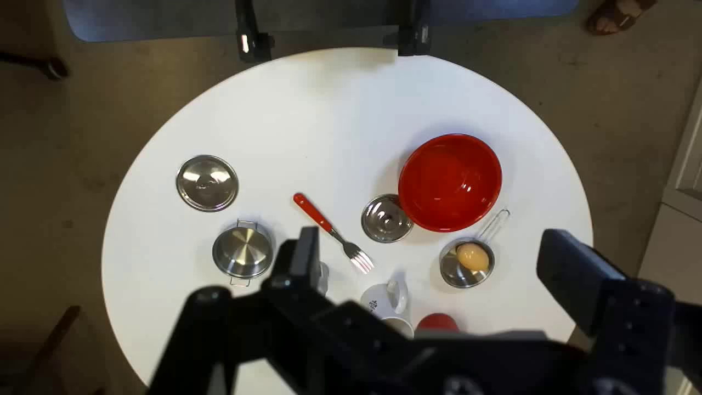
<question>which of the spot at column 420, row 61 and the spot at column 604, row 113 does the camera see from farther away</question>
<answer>spot at column 604, row 113</answer>
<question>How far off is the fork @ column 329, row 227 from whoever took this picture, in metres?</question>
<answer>0.70</answer>
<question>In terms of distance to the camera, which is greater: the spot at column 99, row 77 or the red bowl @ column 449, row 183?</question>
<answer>spot at column 99, row 77</answer>
